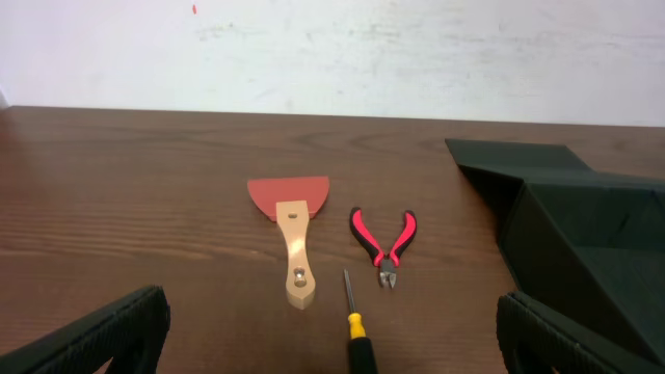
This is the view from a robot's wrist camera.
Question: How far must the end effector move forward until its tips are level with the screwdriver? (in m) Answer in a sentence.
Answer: The forward offset of the screwdriver from the gripper's fingertips along the gripper's pointing direction is 0.09m.

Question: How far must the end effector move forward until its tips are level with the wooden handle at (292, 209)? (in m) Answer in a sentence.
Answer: The forward offset of the wooden handle from the gripper's fingertips along the gripper's pointing direction is 0.25m.

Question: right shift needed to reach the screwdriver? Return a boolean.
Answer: True

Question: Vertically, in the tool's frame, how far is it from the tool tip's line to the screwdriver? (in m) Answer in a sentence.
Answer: To line the gripper up with the screwdriver in its own frame, it must move 0.14m down.

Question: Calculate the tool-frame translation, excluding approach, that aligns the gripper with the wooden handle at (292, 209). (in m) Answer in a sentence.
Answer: Aligning the claw with the wooden handle at (292, 209) in the gripper's frame takes 0.05m left and 0.11m down.

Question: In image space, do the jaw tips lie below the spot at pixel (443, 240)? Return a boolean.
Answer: True.

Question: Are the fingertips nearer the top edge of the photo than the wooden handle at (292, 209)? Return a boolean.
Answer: False.

